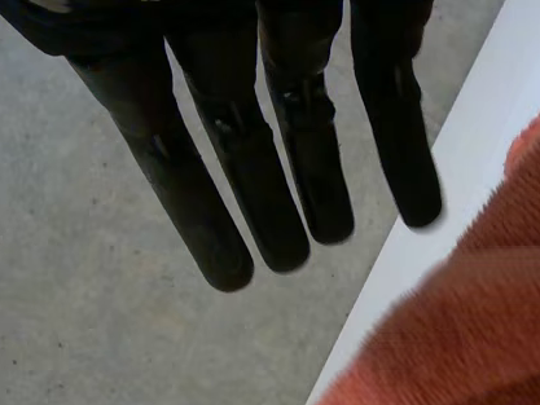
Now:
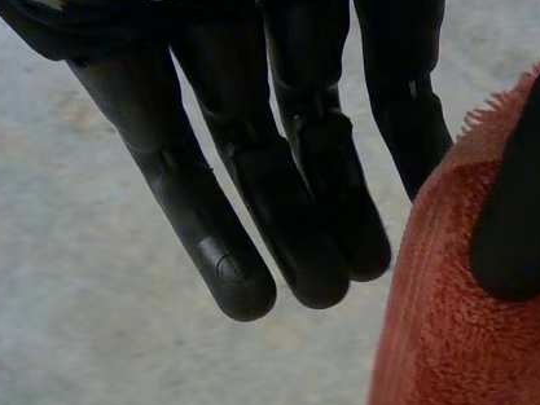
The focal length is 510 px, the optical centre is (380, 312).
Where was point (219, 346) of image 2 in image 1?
[103, 343]
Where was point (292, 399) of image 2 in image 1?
[185, 386]
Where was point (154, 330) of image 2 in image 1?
[29, 335]
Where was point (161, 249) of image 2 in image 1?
[24, 251]
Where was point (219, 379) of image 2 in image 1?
[107, 376]
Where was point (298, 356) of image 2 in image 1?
[186, 344]
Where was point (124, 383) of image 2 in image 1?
[3, 393]
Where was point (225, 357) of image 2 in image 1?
[111, 354]
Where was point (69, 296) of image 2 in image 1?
out of view
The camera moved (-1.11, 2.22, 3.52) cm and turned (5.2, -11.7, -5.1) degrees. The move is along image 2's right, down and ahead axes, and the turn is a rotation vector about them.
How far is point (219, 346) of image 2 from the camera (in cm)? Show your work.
Same point in image 1: (103, 343)
Lens distortion: small
Without the rotation = (103, 343) rotated by (-5.2, 11.7, 5.1) degrees = (221, 367)
Disparity in y = 367 - 346 = 21 px
Pixels from centre = 367 - 312 = 55 px
Depth = (focal length * move down - pixels from centre * move ahead) / disparity = (510 * 2.22 - 55 * 3.52) / 21 = (1132.2 - 193.6) / 21 = 938.6 / 21 = 44.7 cm
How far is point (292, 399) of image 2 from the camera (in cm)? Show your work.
Same point in image 1: (185, 386)
Lens distortion: small
Without the rotation = (185, 386) rotated by (-5.2, 11.7, 5.1) degrees = (288, 416)
Disparity in y = 416 - 399 = 17 px
Pixels from centre = 416 - 312 = 104 px
Depth = (focal length * move down - pixels from centre * move ahead) / disparity = (510 * 2.22 - 104 * 3.52) / 17 = (1132.2 - 366.08) / 17 = 766.12 / 17 = 45.1 cm
